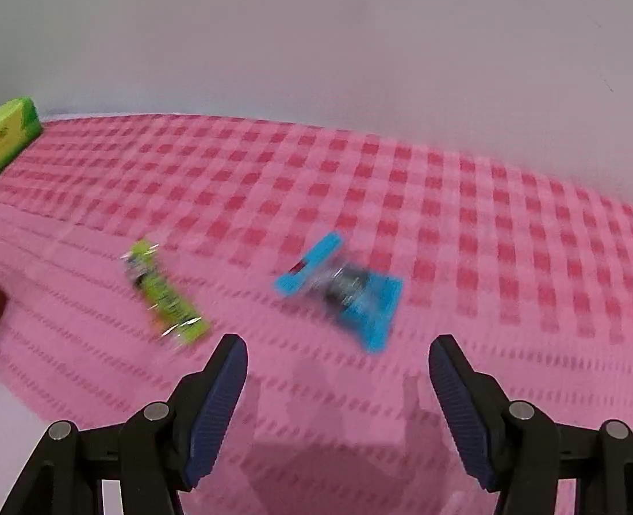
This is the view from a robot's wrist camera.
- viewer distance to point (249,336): 6.6 in
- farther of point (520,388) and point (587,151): point (587,151)
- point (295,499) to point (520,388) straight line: 4.4 in
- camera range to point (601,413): 4.7 in
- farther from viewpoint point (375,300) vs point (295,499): point (375,300)
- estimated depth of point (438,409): 5.4 in
